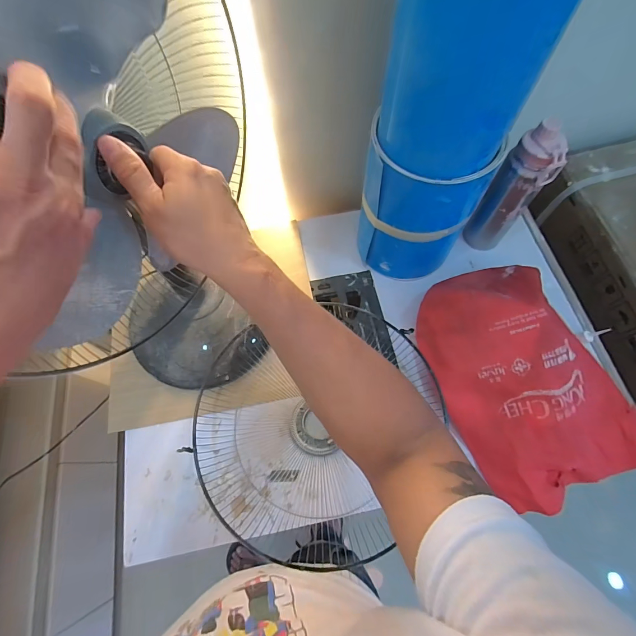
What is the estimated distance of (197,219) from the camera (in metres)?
0.28

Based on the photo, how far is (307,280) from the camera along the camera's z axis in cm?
71.6

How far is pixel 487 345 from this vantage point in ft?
1.85

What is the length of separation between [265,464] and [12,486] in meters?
0.77

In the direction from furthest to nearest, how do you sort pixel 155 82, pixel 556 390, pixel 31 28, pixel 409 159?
1. pixel 556 390
2. pixel 409 159
3. pixel 155 82
4. pixel 31 28

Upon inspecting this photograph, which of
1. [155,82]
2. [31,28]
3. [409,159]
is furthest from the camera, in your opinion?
[409,159]

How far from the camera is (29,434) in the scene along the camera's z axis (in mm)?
962

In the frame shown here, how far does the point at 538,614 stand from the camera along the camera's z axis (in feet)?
0.59

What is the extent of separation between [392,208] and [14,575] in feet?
3.95

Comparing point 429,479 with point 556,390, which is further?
point 556,390

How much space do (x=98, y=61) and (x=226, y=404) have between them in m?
0.51

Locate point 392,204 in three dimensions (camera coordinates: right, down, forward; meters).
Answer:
(0.119, -0.180, 0.549)

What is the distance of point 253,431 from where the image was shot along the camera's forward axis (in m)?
0.61

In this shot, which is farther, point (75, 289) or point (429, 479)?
point (75, 289)

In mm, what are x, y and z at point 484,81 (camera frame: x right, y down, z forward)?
(188, -268, 390)

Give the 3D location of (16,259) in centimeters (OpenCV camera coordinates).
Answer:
(-16.3, -3.1, 18.7)

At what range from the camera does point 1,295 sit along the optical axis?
7.13 inches

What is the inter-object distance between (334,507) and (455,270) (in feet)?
1.69

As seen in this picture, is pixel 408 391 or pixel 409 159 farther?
pixel 409 159

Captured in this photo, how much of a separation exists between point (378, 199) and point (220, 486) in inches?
21.24

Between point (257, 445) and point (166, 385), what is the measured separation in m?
0.20

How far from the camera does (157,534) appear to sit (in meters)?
0.55

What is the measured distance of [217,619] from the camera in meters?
0.31
